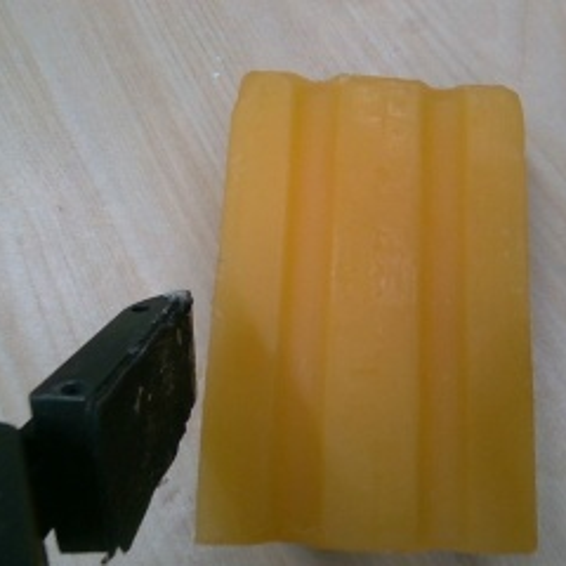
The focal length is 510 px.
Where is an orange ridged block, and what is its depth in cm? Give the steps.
Pixel: (366, 453)
Opposite edges: (213, 307), (526, 321)
Size in the image = √((526 - 213)² + (321 - 307)²) = 313 px
True size ≈ 7.0 cm
Distance from the camera = focal length · true size / size in the image = 510 · 7.0 / 313 = 11.4 cm
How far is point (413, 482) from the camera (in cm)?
10.7
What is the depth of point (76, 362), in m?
0.070
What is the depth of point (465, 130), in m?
0.123
